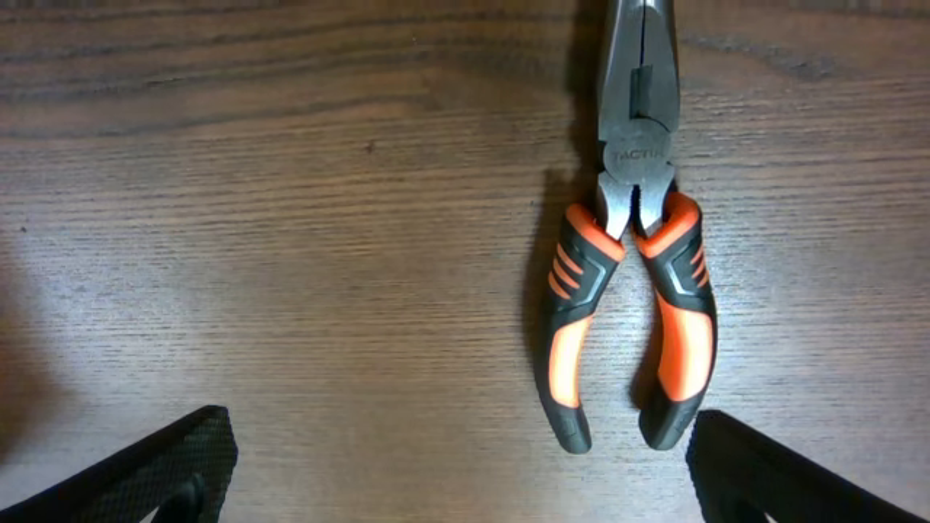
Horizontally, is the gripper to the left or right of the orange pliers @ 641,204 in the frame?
Left.

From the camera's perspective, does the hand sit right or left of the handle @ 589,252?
Left.

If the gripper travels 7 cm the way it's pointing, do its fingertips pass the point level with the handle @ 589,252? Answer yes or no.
Yes.

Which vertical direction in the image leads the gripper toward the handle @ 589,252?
Up.

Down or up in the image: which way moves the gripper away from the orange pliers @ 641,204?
Down.

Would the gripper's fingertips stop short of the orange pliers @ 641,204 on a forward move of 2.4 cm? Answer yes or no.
Yes.

